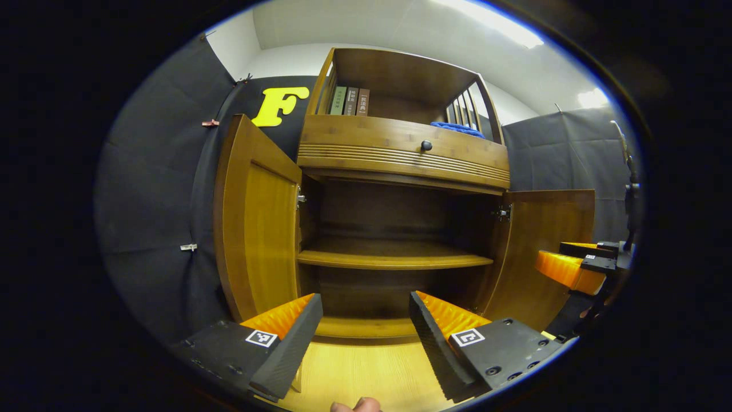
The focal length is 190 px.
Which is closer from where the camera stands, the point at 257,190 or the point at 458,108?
the point at 257,190

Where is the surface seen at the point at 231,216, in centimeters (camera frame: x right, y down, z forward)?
(-9.5, 0.5, 10.6)

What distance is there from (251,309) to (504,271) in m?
0.554

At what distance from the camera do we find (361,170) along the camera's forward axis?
382mm

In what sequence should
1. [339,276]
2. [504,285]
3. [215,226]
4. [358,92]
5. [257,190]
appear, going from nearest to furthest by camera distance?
1. [215,226]
2. [257,190]
3. [504,285]
4. [358,92]
5. [339,276]

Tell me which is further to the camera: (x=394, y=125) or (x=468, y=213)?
(x=468, y=213)

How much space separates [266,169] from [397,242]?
57.0cm

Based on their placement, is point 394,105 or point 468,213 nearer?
point 468,213

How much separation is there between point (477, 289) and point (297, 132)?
104.3 centimetres

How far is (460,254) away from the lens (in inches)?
19.61

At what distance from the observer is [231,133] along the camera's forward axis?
3.64 inches

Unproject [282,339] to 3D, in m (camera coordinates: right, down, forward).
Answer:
(-0.045, 0.081, 0.069)

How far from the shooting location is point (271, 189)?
20.4 centimetres

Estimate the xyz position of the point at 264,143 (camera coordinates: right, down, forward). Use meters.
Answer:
(-0.097, -0.073, 0.149)

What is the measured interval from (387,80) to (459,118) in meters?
0.384

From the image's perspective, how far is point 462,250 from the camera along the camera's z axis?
0.545 m

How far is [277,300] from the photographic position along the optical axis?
0.686 ft

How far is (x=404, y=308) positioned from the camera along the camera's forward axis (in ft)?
2.021

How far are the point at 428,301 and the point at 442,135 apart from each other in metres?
0.419

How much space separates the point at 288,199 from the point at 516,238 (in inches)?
21.02

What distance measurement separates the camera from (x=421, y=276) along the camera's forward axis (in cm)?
77.1

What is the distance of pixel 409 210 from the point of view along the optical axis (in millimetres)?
756

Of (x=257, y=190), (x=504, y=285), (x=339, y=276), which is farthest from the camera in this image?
(x=339, y=276)
